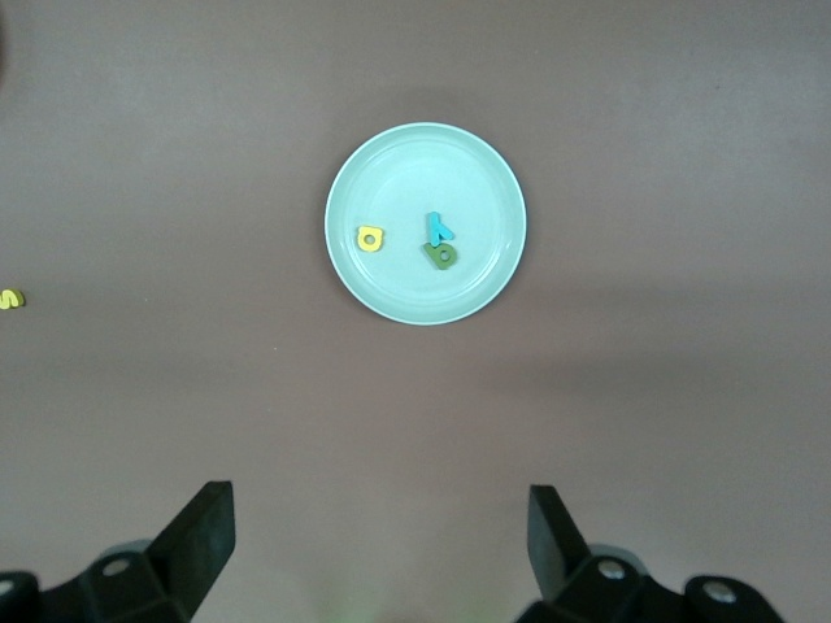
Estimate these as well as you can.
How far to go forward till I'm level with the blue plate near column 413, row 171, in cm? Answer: About 35.8 cm.
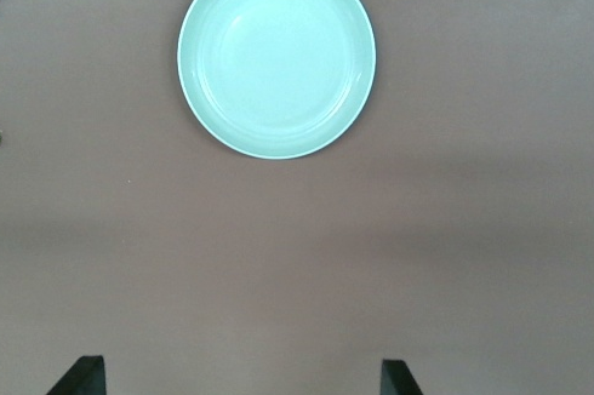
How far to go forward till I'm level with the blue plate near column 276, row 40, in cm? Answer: About 34.2 cm.
